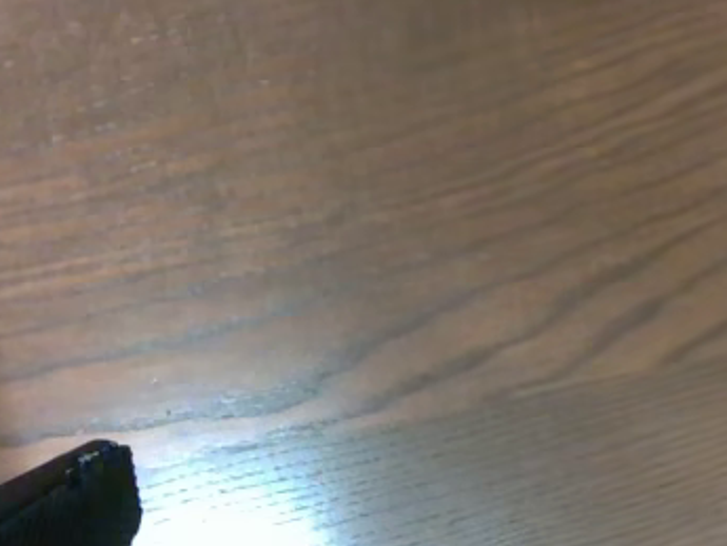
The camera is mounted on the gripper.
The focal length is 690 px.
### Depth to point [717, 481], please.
Point [717, 481] has a depth from the camera of 284 mm.

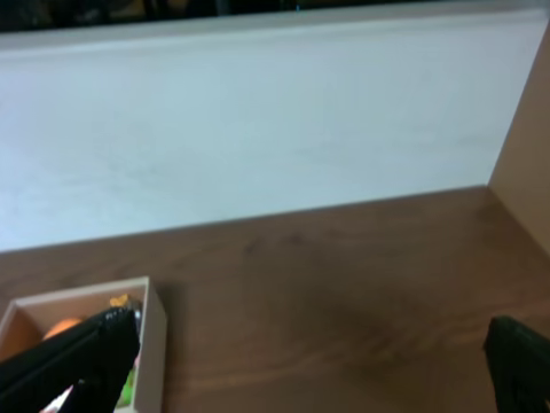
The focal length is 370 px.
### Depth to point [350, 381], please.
Point [350, 381] has a depth from the camera of 513 mm.

